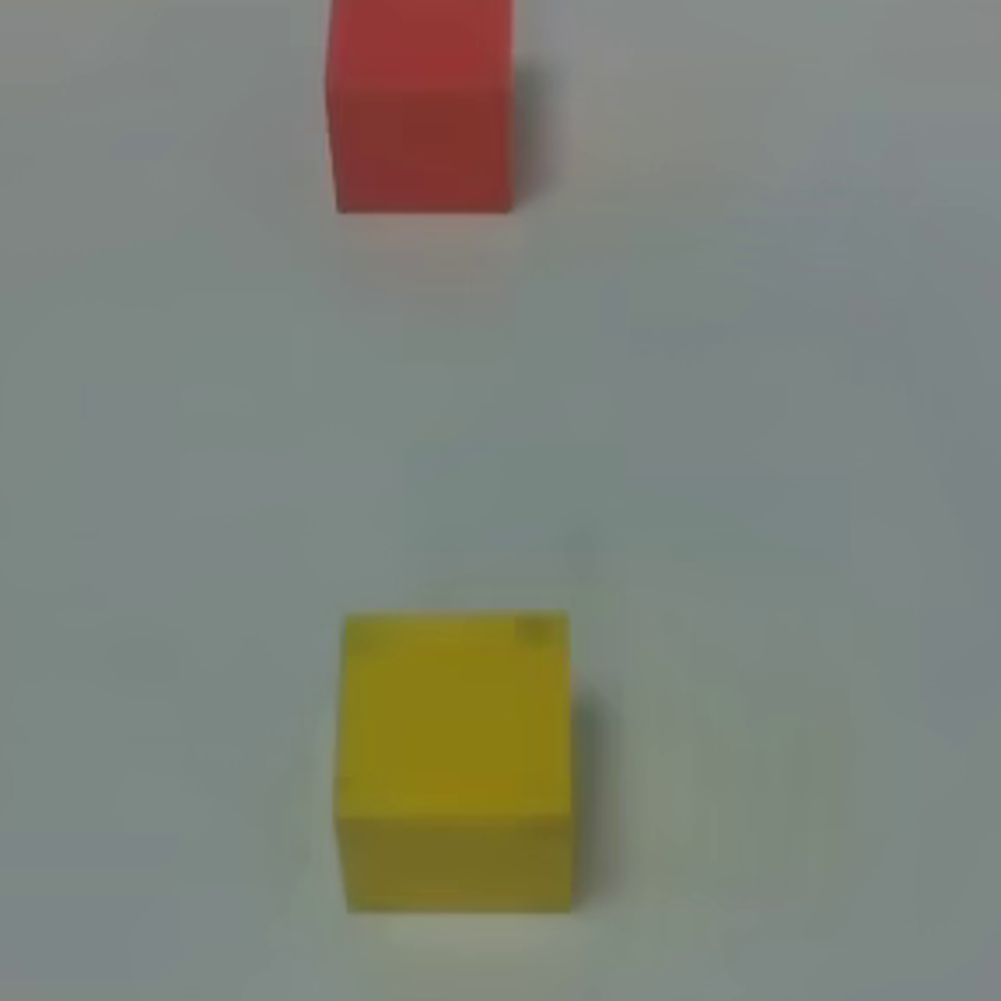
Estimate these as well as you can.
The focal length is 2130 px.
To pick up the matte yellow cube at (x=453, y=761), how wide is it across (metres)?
About 0.039 metres
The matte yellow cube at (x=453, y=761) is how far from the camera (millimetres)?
About 353 millimetres
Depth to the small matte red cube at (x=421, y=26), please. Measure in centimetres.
About 45.6 centimetres
